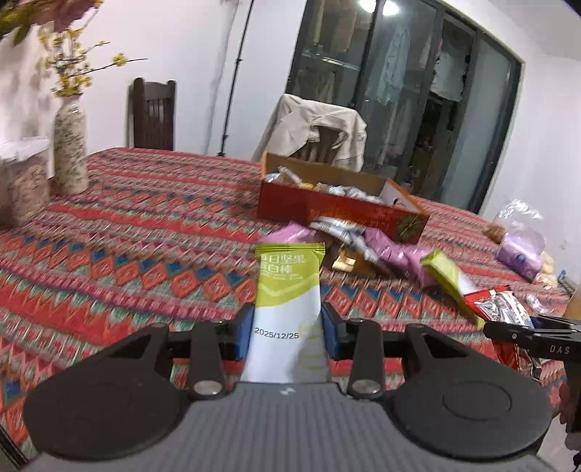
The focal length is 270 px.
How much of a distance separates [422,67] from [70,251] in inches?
109.95

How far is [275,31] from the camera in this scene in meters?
1.499

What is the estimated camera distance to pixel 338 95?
6.653ft

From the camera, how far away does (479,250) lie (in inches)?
22.63

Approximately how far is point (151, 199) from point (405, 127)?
246.5cm

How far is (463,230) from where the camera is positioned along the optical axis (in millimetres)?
680

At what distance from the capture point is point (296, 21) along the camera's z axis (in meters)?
1.497

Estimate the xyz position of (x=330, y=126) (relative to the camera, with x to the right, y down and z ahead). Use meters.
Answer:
(0.218, -0.604, 1.318)

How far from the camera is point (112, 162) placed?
1.836ft

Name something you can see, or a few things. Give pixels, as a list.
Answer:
- packet (503, 312)

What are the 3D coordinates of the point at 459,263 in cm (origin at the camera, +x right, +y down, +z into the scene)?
(34.8, 4.5, 47.6)

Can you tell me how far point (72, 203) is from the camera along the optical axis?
36.0 cm

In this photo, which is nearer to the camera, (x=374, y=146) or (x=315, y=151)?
(x=315, y=151)

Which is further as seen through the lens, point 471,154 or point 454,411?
point 471,154

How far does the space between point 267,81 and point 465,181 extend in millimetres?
2125

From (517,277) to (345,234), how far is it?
1.662ft

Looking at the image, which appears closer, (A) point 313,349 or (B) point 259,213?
(A) point 313,349

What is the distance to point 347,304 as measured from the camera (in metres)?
0.310
